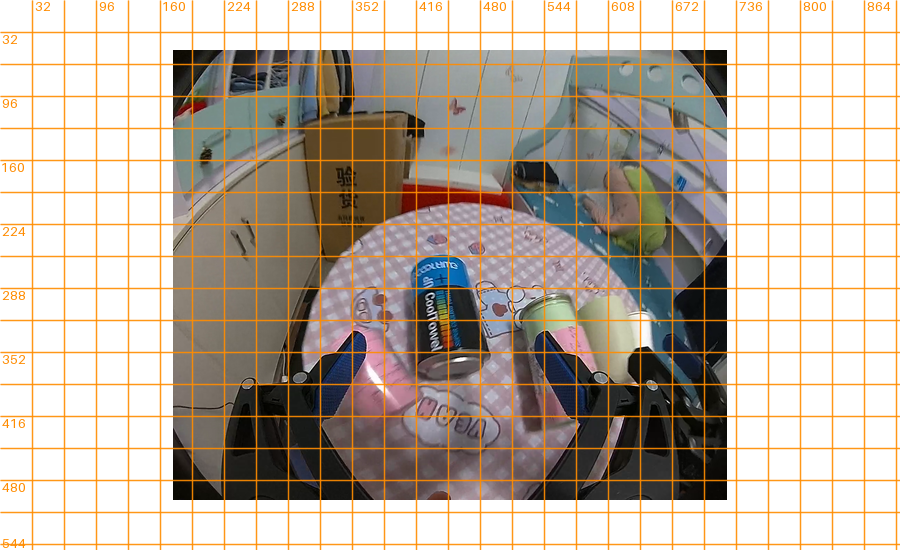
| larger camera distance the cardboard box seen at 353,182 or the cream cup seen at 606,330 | cardboard box |
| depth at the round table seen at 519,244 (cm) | 36.9 |
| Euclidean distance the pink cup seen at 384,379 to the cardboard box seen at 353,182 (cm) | 93.0 |
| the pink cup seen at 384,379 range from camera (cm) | 13.2 |
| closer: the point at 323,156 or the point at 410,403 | point at 410,403 |
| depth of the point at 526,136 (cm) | 130.3 |
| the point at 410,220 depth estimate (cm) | 36.6 |
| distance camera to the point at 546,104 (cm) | 109.1 |
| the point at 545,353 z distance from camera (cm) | 9.5 |
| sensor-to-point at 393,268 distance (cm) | 28.2 |
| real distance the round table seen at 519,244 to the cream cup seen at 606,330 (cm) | 22.5 |
